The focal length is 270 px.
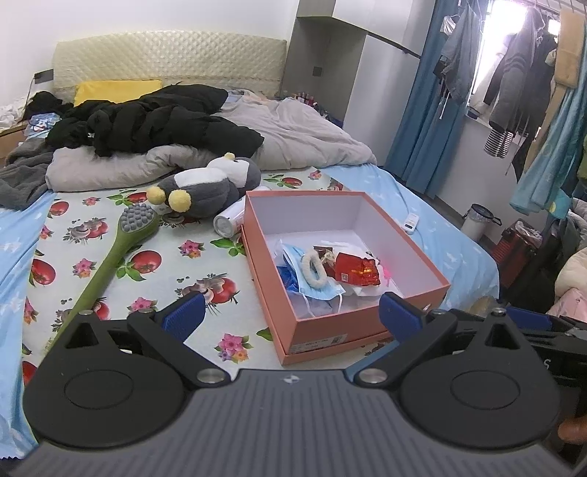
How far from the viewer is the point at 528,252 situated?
1258 mm

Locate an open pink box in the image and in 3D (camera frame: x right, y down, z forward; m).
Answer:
(371,323), at (0.120, 0.143, 0.396)

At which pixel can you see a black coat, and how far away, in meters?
(154, 124), 0.745 meters

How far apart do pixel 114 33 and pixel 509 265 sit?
3.123 m

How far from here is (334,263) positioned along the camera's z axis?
1.683ft

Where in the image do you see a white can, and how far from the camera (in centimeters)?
(228, 219), 60.0 centimeters

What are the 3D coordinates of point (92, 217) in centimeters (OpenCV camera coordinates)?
(-51.4, -3.4, 56.7)

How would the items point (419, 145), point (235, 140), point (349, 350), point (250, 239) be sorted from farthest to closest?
1. point (419, 145)
2. point (235, 140)
3. point (250, 239)
4. point (349, 350)

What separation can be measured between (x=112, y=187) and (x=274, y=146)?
0.558m

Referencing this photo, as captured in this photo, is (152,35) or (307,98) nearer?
(152,35)

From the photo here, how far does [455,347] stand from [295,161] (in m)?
0.954

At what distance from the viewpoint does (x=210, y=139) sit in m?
0.767

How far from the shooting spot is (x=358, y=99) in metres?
2.051

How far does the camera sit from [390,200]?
0.951 meters

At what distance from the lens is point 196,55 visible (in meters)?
1.617

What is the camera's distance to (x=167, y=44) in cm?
146.8

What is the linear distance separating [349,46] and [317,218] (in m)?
1.914

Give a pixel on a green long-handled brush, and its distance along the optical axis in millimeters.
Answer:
(121, 241), 501 millimeters

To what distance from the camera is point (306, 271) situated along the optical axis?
466 mm

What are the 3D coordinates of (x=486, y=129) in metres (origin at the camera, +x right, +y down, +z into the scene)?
(1.669, -0.876, 1.824)

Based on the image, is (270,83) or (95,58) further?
(270,83)

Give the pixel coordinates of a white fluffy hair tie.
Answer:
(314, 269)

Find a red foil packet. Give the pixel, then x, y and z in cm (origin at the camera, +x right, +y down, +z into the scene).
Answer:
(358,273), at (12.2, 7.9, 50.2)
